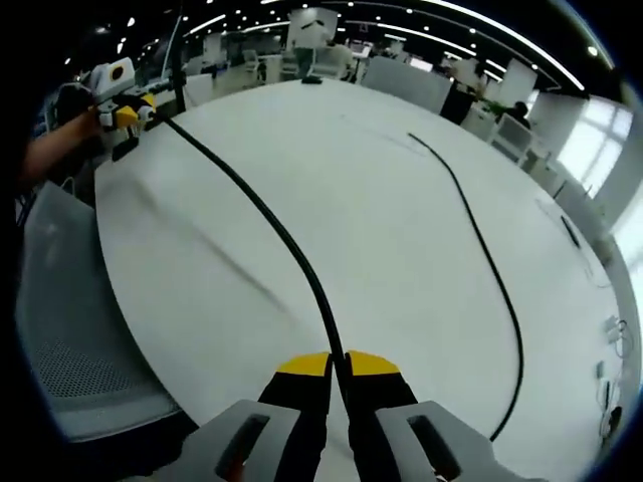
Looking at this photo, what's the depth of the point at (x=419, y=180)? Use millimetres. Around 344 millimetres.
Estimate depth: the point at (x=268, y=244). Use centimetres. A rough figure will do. Maybe 22 centimetres.
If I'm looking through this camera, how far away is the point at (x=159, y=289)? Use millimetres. Close to 168 millimetres.
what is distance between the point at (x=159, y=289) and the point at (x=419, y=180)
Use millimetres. Looks like 417 millimetres.
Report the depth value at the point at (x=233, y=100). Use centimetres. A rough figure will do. The point at (x=233, y=100) sits about 54 centimetres away.
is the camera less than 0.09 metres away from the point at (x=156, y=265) no
